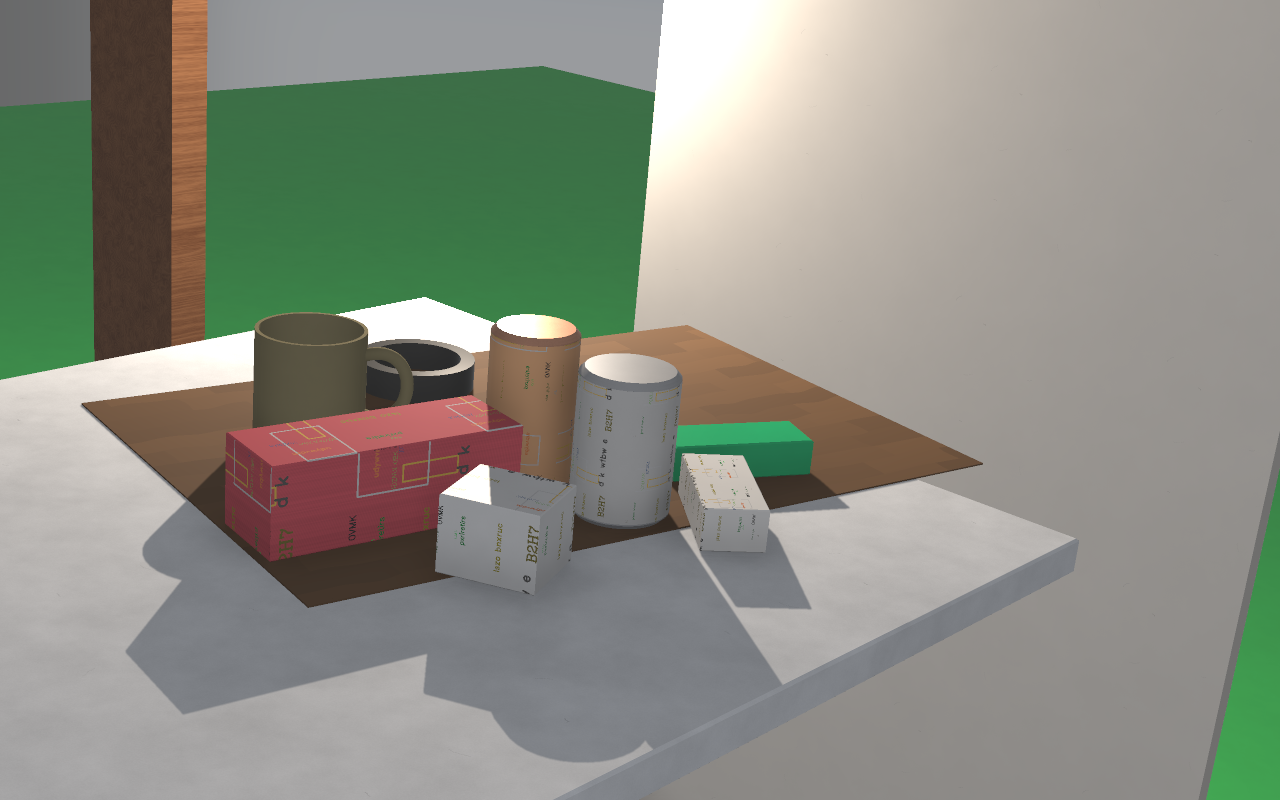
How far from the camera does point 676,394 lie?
124.9 centimetres

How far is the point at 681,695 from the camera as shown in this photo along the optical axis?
1045mm

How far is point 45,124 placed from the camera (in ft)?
18.395

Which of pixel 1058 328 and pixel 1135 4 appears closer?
pixel 1135 4

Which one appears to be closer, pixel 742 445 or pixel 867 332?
pixel 742 445

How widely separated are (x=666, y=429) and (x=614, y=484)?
2.09 inches

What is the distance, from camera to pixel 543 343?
4.152 feet

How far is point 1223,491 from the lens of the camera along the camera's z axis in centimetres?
160.4

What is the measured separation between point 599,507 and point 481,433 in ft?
0.328

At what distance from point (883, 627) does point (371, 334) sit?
668mm

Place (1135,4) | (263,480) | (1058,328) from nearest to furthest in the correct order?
1. (263,480)
2. (1135,4)
3. (1058,328)

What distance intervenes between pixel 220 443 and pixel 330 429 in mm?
177

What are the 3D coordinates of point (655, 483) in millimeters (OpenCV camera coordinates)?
(11, 59, 1259)

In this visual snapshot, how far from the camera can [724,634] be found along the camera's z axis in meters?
1.125

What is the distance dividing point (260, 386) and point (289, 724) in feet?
1.376

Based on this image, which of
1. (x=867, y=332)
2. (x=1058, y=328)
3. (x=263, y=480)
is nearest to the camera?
(x=263, y=480)

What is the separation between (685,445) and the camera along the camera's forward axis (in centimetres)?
135.4

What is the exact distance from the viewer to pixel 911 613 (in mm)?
1179

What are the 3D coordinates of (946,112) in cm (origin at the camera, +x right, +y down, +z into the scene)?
(29.7, -27.8, 172.2)

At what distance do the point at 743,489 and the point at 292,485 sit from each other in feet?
1.053

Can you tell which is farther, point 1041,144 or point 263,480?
point 1041,144

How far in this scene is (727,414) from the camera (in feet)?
4.978

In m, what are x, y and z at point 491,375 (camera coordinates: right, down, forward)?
(-0.108, -0.018, 1.290)
